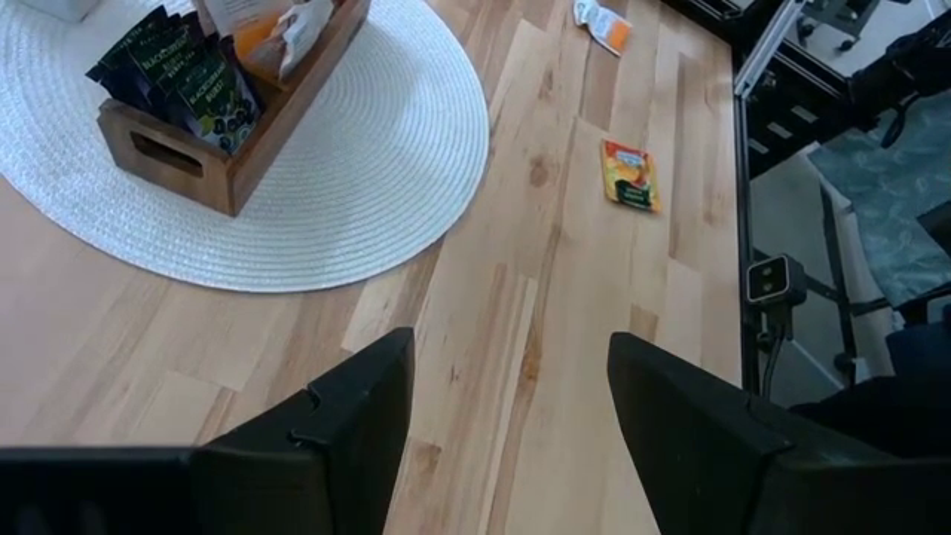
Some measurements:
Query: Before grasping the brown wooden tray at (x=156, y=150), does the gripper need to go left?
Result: Yes
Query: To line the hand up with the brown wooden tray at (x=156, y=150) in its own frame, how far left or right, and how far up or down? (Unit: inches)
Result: 8.0 in to the left and 1.0 in up
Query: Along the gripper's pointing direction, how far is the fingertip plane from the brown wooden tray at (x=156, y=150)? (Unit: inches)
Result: 7.7 in
